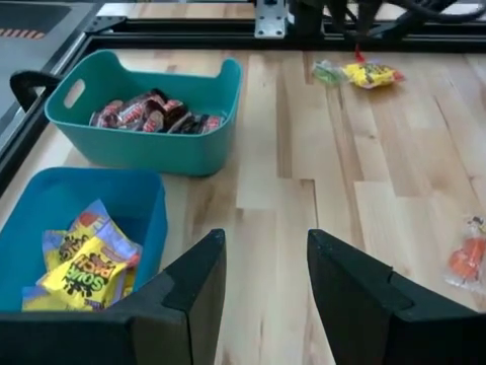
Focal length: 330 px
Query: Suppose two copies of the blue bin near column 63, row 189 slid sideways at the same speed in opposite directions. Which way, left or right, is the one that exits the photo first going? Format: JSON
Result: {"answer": "left"}
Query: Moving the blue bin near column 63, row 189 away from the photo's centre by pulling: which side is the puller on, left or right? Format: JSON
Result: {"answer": "left"}
